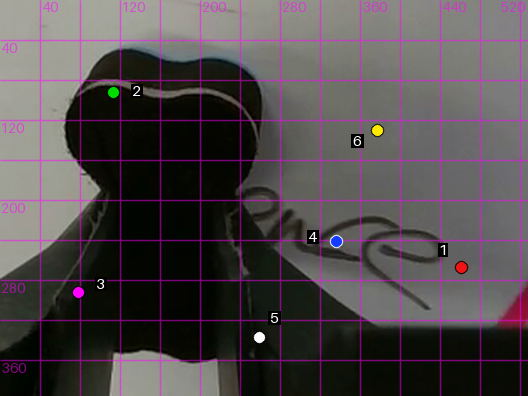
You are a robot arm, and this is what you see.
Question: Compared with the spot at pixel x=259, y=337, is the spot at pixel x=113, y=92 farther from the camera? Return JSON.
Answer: {"result": true}

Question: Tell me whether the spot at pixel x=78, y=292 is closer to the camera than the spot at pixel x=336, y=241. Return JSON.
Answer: {"result": true}

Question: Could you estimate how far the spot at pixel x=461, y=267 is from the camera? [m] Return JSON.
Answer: {"result_m": 0.169}

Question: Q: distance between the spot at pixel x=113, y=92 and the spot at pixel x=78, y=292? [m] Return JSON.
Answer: {"result_m": 0.051}

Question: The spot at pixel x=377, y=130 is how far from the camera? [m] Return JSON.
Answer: {"result_m": 0.155}

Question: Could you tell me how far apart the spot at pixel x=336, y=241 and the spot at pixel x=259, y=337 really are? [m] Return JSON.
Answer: {"result_m": 0.093}

